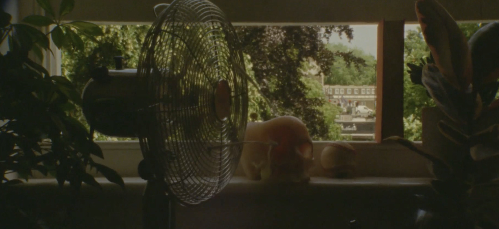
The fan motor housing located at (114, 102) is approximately 13 centimetres in width.
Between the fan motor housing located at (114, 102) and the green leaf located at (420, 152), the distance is 65 centimetres.
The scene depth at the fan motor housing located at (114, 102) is 113 centimetres.
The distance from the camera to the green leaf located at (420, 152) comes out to 133 centimetres.
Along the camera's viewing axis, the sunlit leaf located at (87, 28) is 123 centimetres out.
